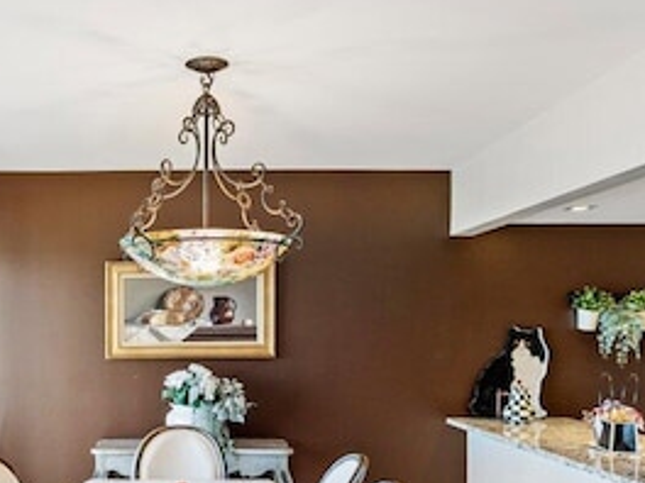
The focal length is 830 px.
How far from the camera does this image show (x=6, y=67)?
3.04 meters

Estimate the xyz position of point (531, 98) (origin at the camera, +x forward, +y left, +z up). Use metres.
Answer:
(3.80, -0.83, 0.57)

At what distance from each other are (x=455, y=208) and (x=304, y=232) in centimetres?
88

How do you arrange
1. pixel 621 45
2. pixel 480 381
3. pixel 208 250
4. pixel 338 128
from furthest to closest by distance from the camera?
pixel 480 381, pixel 338 128, pixel 621 45, pixel 208 250

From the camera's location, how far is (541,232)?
534cm

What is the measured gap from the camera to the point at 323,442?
4.95 m

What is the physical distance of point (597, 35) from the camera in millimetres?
3046

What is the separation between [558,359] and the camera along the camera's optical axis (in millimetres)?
5250

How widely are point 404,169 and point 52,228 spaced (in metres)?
2.13

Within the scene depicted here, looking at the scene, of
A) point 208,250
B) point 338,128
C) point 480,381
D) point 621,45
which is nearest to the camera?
point 208,250

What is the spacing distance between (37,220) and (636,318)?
3489 mm

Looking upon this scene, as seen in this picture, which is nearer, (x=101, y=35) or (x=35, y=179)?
(x=101, y=35)

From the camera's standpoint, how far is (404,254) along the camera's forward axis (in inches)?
204

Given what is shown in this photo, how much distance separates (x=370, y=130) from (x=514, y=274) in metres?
1.56

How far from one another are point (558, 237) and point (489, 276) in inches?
18.1

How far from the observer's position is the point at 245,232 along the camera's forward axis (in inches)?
103

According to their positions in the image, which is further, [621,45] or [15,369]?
[15,369]

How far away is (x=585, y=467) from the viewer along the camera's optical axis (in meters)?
3.43

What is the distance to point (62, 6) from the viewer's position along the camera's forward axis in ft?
8.29

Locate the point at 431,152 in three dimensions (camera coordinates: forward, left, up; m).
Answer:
(4.81, -0.56, 0.46)

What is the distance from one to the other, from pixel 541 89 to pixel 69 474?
3218 millimetres

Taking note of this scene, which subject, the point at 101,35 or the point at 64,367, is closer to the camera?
the point at 101,35

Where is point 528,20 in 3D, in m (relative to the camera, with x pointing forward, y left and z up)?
(2.90, -0.62, 0.67)
